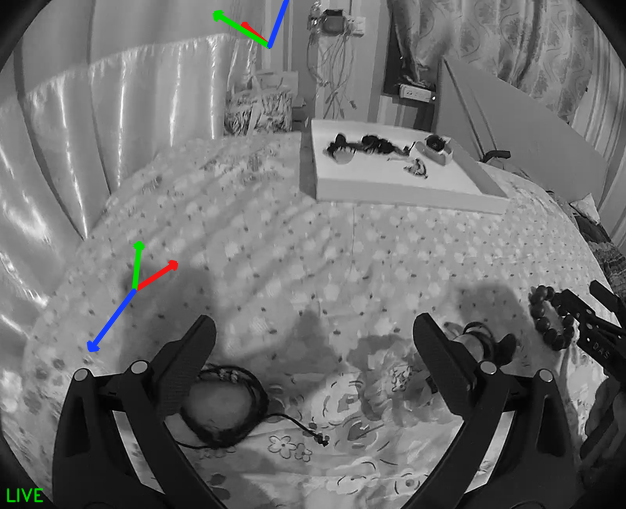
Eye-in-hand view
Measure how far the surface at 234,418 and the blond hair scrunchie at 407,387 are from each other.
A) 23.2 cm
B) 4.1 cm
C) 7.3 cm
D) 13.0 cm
D) 13.0 cm

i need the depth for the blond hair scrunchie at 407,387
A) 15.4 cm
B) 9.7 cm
A) 15.4 cm

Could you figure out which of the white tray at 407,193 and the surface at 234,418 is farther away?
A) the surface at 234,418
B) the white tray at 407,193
B) the white tray at 407,193

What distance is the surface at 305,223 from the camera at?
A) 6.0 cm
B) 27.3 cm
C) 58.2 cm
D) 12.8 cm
B) 27.3 cm

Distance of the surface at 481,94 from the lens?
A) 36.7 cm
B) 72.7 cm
B) 72.7 cm

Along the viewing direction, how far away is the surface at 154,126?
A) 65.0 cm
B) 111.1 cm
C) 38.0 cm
C) 38.0 cm

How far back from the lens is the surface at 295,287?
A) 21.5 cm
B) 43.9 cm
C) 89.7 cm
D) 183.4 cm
A) 21.5 cm

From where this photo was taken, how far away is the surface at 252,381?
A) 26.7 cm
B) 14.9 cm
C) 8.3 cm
B) 14.9 cm

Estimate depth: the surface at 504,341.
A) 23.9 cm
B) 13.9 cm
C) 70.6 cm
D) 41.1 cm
B) 13.9 cm

